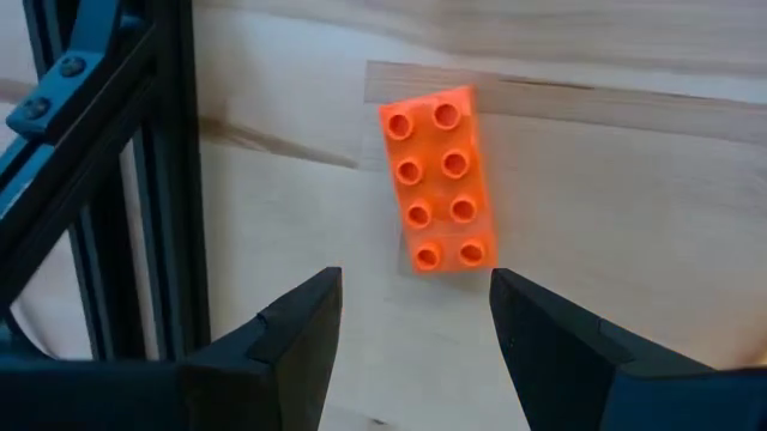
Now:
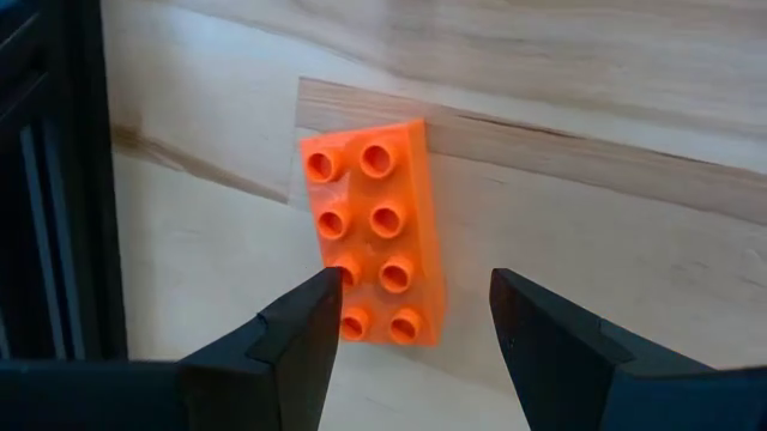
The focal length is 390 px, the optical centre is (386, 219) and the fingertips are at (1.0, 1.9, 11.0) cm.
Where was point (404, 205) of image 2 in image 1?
[469, 150]
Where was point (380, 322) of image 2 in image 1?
[451, 251]
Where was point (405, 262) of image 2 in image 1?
[471, 197]
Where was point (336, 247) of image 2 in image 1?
[411, 191]
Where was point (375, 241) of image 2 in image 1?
[445, 183]
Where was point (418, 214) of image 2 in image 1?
[479, 159]
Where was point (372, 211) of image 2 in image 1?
[442, 157]
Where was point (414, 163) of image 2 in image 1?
[472, 117]
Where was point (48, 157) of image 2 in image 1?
[156, 149]
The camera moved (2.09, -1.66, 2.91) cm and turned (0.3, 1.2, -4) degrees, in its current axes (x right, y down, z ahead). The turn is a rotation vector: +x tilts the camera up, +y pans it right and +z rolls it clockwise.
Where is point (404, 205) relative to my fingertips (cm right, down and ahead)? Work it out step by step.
In image 1: (469, 150)
Lens distortion: small
Without the rotation = (469, 150) rotated by (-0.3, -1.2, 4) degrees = (465, 158)
Disparity in x = 465 − 404 = 61 px
Pixels from centre = 465 − 386 = 79 px
Depth = (focal length × move right − pixels from centre × move ahead) ÷ disparity = (390 × 2.09 − 79 × 2.91) ÷ 61 = (815.1 − 229.89) ÷ 61 = 585.21 ÷ 61 = 9.6 cm
Right of the camera = (x − centre x) × depth ÷ focal length = (404 − 386) × 9.6 ÷ 390 = 0.4 cm
Down from the camera = (y − centre y) × depth ÷ focal length = (205 − 219) × 9.6 ÷ 390 = -0.3 cm
From the fingertips = (right, down, depth) − fingertips = (0.4, -0.3, 9.6) − (1.0, 1.9, 11.0) = (-0.6, -2.2, -1.4) cm
Between the fingers? no
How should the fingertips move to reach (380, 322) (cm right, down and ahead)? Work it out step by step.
In image 1: (451, 251)
Lens distortion: small
Without the rotation = (451, 251) rotated by (-0.3, -1.2, 4) degrees = (440, 257)
Disparity in y = 257 − 322 = -65 px
Pixels from centre = 257 − 219 = 38 px
Depth = (focal length × move down − pixels from centre × move ahead) ÷ disparity = (390 × (-1.66) − 38 × 2.91) ÷ (-65) = (-647.4 − 110.58) ÷ (-65) = -757.98 ÷ (-65) = 11.7 cm
Right of the camera = (x − centre x) × depth ÷ focal length = (380 − 386) × 11.7 ÷ 390 = -0.2 cm
Down from the camera = (y − centre y) × depth ÷ focal length = (322 − 219) × 11.7 ÷ 390 = 3.1 cm
From the fingertips = (right, down, depth) − fingertips = (-0.2, 3.1, 11.7) − (1.0, 1.9, 11.0) = (-1.2, 1.2, 0.7) cm
Between the fingers? maybe
